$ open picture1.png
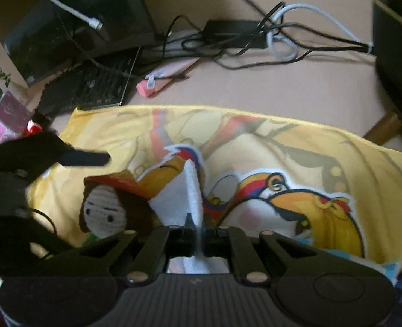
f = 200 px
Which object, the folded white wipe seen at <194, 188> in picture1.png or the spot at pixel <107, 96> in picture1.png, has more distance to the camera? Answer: the spot at pixel <107, 96> in picture1.png
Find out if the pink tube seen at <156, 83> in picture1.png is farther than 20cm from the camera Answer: yep
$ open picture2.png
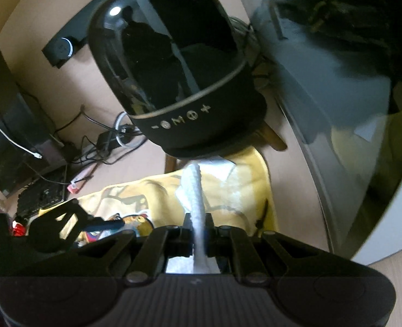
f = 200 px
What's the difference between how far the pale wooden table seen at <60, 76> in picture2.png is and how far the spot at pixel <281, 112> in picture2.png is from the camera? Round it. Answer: 7cm
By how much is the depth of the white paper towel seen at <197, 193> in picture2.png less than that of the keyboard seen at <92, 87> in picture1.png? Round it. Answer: 23cm
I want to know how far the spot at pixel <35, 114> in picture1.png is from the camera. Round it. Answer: 42cm
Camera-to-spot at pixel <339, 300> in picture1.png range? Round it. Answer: 4cm
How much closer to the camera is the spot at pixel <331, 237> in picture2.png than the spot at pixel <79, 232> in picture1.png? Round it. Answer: 6cm
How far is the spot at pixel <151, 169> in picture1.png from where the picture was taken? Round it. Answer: 24cm
